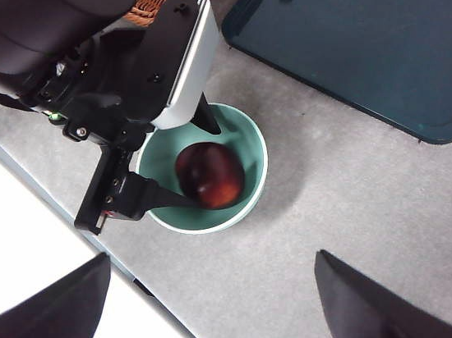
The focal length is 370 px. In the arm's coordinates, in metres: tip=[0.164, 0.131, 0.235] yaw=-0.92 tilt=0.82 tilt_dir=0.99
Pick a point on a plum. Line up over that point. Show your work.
Plum: pixel (210, 176)
Where the gripper would land: (299, 303)
Offset right in the image ≈ -0.053 m
Offset up in the image ≈ 0.093 m
Image right, in the arm's axes = (cos(yaw), sin(yaw)) = (cos(-0.92), sin(-0.92)) = (0.606, -0.796)
Image up, in the arm's axes = (-sin(yaw), cos(yaw)) = (0.796, 0.606)
Move = offset right × image right + offset up × image up = -0.053 × (0.606, -0.796) + 0.093 × (0.796, 0.606) = (0.042, 0.099) m
Goal = tip + move = (0.164, 0.131) + (0.042, 0.099) = (0.206, 0.230) m
Distance to move = √(0.042² + 0.099²) = 0.108 m
Already lined up (within 0.02 m)? 0.108 ≥ 0.02, so no
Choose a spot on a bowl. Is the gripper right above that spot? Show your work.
Bowl: pixel (247, 143)
Where the gripper would land: (299, 303)
Offset right in the image ≈ -0.029 m
Offset up in the image ≈ 0.137 m
Image right, in the arm's axes = (cos(yaw), sin(yaw)) = (cos(-0.92), sin(-0.92)) = (0.606, -0.796)
Image up, in the arm's axes = (-sin(yaw), cos(yaw)) = (0.796, 0.606)
Move = offset right × image right + offset up × image up = -0.029 × (0.606, -0.796) + 0.137 × (0.796, 0.606) = (0.091, 0.106) m
Goal = tip + move = (0.164, 0.131) + (0.091, 0.106) = (0.255, 0.237) m
Distance to move = √(0.091² + 0.106²) = 0.140 m
Lined up (within 0.02 m)? 0.140 ≥ 0.02, so no
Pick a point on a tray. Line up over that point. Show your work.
Tray: pixel (354, 36)
Where the gripper would land: (299, 303)
Offset right in the image ≈ 0.077 m
Offset up in the image ≈ 0.249 m
Image right, in the arm's axes = (cos(yaw), sin(yaw)) = (cos(-0.92), sin(-0.92)) = (0.606, -0.796)
Image up, in the arm's axes = (-sin(yaw), cos(yaw)) = (0.796, 0.606)
Move = offset right × image right + offset up × image up = 0.077 × (0.606, -0.796) + 0.249 × (0.796, 0.606) = (0.245, 0.090) m
Goal = tip + move = (0.164, 0.131) + (0.245, 0.090) = (0.409, 0.221) m
Distance to move = √(0.245² + 0.090²) = 0.261 m
Already lined up (within 0.02 m)? 0.261 ≥ 0.02, so no
